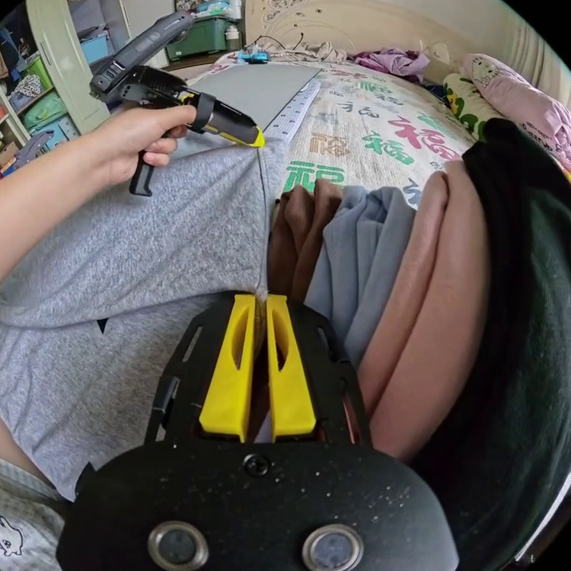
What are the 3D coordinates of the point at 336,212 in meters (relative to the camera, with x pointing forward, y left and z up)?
(0.198, -0.049, 0.069)

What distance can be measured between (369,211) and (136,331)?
9.94 inches

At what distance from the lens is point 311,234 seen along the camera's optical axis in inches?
7.51

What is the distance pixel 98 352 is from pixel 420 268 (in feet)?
0.996

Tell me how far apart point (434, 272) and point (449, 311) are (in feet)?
0.086

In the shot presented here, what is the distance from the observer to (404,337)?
4.02 inches

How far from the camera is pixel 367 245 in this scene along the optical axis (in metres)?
0.156

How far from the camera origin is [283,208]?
22.6 cm

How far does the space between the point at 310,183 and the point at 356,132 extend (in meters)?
0.250

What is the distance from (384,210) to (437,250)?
0.071 m

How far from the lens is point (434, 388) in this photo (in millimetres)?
79

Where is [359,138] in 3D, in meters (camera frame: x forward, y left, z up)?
(0.401, -0.168, 0.316)

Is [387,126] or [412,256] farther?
[387,126]

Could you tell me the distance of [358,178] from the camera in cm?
32.9

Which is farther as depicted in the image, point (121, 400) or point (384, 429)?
point (121, 400)

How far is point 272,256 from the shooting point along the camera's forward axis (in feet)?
0.690

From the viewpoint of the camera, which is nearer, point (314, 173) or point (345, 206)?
point (345, 206)

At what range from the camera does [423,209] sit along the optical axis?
128 mm

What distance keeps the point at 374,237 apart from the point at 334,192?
79 millimetres

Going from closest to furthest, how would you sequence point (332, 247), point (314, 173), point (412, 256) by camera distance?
point (412, 256), point (332, 247), point (314, 173)

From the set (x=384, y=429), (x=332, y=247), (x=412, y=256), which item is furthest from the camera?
(x=332, y=247)

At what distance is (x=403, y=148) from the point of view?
1.331ft

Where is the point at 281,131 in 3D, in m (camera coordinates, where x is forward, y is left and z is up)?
(0.393, -0.001, 0.323)
